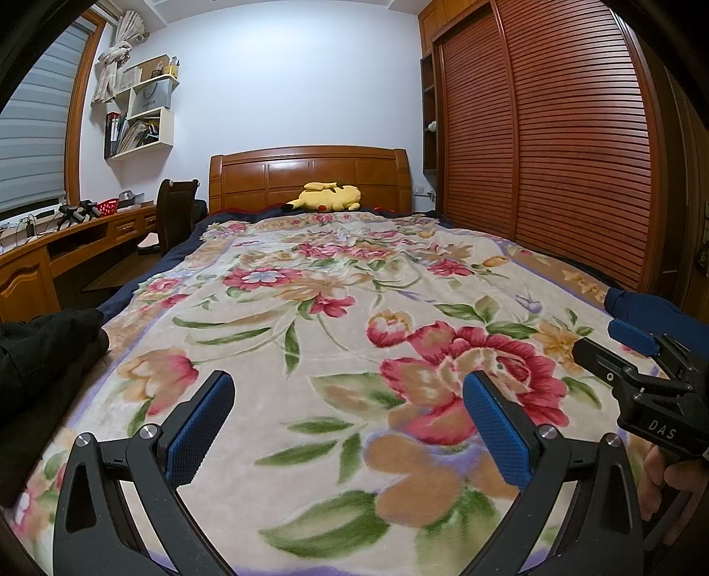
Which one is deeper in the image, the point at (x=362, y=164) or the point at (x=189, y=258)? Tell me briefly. My answer is the point at (x=362, y=164).
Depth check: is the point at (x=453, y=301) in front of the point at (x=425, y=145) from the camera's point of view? Yes
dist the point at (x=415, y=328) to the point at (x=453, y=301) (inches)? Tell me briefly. The distance is about 5.6 inches.
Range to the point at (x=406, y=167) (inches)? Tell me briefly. Roughly 70.5 inches.
